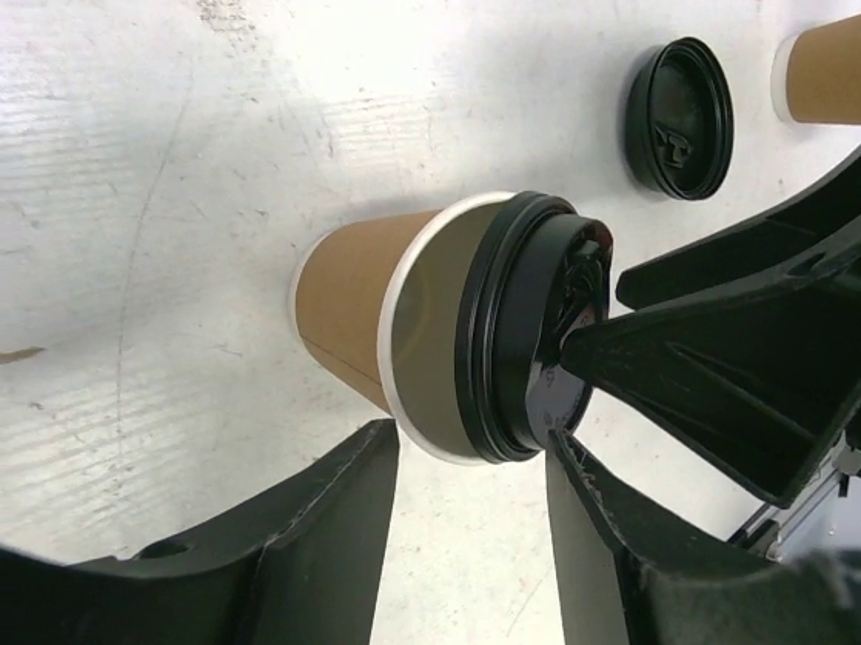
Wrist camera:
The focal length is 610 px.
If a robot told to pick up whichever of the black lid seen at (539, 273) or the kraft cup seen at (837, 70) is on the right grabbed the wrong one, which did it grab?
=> The black lid
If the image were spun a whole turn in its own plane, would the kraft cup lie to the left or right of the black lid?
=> Right
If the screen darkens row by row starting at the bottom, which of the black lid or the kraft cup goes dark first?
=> The black lid
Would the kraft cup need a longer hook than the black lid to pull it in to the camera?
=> Yes
